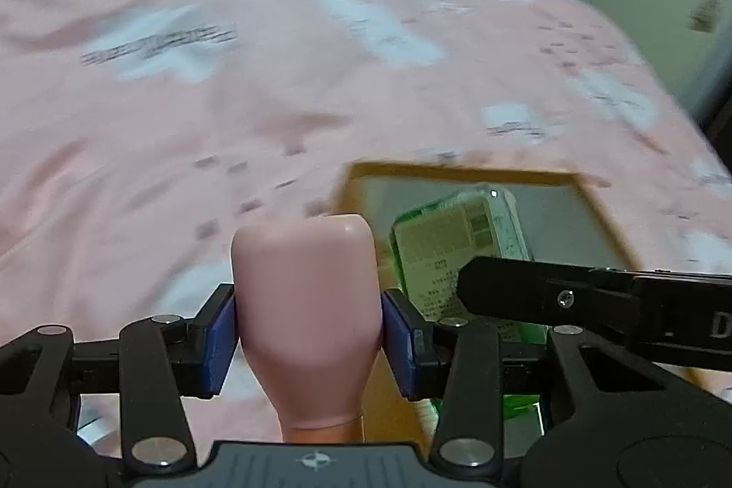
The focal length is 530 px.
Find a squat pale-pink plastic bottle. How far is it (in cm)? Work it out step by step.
Position in the image: (306, 302)
Endpoints: (241, 339), (381, 324)
Size in pixels = √((381 − 241)² + (339 − 324)²) = 141 px
True size ≈ 3.5 cm
Depth = focal length × true size ÷ size in pixels = 530 × 3.5 ÷ 141 = 13.2 cm
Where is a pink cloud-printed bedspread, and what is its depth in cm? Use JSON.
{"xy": [116, 98], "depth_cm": 50.8}
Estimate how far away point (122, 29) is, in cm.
56.1
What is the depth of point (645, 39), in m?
2.084
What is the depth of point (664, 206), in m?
0.681
